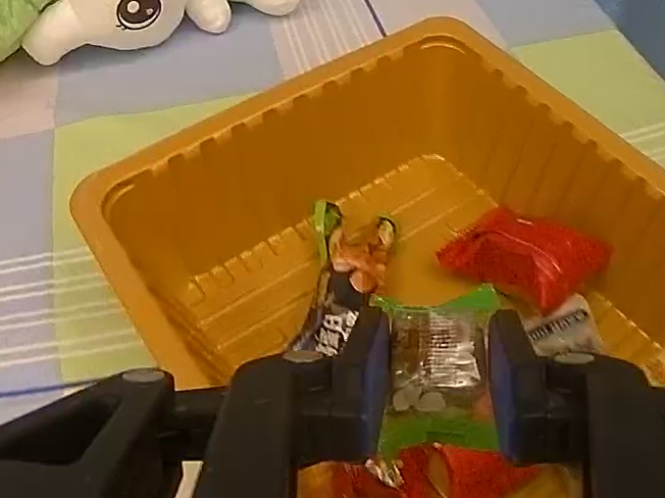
(1) To back away from the red-wrapped candy located at (x=535, y=259), should the gripper move toward the left or right side of the image?
Solution: left
(2) Is the red-wrapped candy located at (x=535, y=259) less or more of a hazard to an arm working on the right side of the view than to one on the left?
Solution: more
